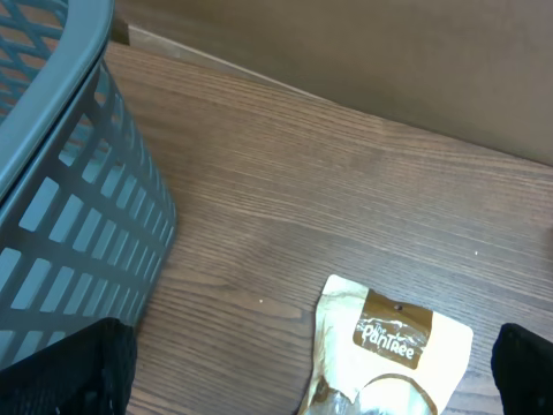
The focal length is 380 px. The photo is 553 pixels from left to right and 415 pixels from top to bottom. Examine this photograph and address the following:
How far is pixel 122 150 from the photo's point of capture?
0.814 feet

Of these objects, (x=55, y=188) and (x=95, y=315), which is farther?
(x=95, y=315)

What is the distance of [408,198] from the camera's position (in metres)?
0.424

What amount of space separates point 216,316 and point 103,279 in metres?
0.149

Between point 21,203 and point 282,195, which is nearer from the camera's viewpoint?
point 21,203

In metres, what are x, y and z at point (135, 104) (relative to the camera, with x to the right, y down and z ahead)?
(-0.179, -0.132, 0.494)

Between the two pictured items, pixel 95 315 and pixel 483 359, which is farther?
pixel 483 359

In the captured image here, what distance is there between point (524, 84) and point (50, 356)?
0.421 metres

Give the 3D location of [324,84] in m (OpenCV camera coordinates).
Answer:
(0.062, -0.158, 0.479)

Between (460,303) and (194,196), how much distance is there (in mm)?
317

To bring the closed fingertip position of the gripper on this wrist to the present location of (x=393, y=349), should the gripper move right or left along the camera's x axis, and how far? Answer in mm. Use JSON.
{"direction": "right", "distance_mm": 105}

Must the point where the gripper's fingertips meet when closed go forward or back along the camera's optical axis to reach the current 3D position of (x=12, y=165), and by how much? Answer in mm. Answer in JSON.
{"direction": "forward", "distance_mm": 54}

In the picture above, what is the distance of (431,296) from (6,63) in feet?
1.466

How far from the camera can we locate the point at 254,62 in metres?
0.501

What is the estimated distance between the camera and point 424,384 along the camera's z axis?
13.29 inches

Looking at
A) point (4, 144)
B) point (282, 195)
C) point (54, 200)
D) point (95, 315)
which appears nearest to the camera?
point (4, 144)

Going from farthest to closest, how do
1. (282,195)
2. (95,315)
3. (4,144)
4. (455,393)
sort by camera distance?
1. (282,195)
2. (455,393)
3. (95,315)
4. (4,144)

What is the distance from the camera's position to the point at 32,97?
0.158 m

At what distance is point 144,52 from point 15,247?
0.420 m

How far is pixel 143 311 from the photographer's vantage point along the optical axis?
15.75 inches

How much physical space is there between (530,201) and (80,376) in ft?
1.560

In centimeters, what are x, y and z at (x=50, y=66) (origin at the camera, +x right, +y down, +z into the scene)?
(-9.4, -5.9, 16.4)

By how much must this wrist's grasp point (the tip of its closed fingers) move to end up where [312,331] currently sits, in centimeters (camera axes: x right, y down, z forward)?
(3.0, 9.3, 28.6)

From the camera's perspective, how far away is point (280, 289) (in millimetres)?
398

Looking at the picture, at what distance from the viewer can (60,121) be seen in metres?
0.166

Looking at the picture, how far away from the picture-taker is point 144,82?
50.6 centimetres

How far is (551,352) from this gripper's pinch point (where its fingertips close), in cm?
5.4
